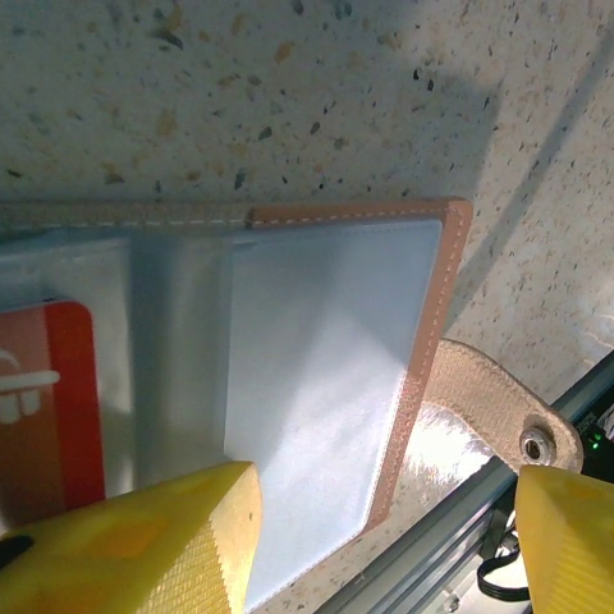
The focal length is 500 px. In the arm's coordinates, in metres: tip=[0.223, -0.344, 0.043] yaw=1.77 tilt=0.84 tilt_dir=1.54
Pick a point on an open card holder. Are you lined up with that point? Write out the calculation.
Open card holder: at (316, 347)
Where the gripper would land if it went straight down: (301, 418)
Gap right in the image ≈ 0.006 m
Gap up in the image ≈ 0.016 m
Image right, in the arm's axes = (cos(yaw), sin(yaw)) = (cos(1.77), sin(1.77)) = (-0.198, 0.980)
Image up, in the arm's axes = (-sin(yaw), cos(yaw)) = (-0.980, -0.198)
Move = gap right × image right + gap up × image up = 0.006 × (-0.198, 0.980) + 0.016 × (-0.980, -0.198) = (-0.017, 0.003) m
Target = tip + move = (0.223, -0.344) + (-0.017, 0.003) = (0.206, -0.341) m
Length of the move = √((-0.017)² + 0.003²) = 0.017 m
Lined up (within 0.02 m)? 0.017 < 0.02, so yes
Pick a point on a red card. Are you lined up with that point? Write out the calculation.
Red card: at (36, 403)
Where the gripper would land if it went straight down: (301, 418)
Gap right in the image ≈ -0.039 m
Gap up in the image ≈ 0.034 m
Image right, in the arm's axes = (cos(yaw), sin(yaw)) = (cos(1.77), sin(1.77)) = (-0.198, 0.980)
Image up, in the arm's axes = (-sin(yaw), cos(yaw)) = (-0.980, -0.198)
Move = gap right × image right + gap up × image up = -0.039 × (-0.198, 0.980) + 0.034 × (-0.980, -0.198) = (-0.026, -0.045) m
Target = tip + move = (0.223, -0.344) + (-0.026, -0.045) = (0.197, -0.389) m
Length of the move = √((-0.026)² + (-0.045)²) = 0.052 m
Lined up (within 0.02 m)? 0.052 ≥ 0.02, so no
